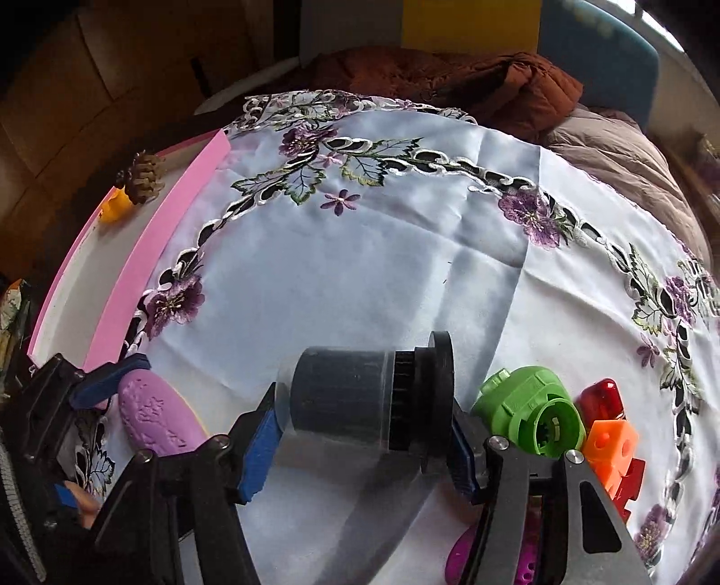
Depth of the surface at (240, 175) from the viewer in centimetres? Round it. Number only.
22
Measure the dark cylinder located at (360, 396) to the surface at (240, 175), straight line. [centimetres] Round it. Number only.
23
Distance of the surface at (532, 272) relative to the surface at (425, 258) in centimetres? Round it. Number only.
7
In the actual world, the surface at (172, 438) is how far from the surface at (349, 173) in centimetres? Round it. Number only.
21
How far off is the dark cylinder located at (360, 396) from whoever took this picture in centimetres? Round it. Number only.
9
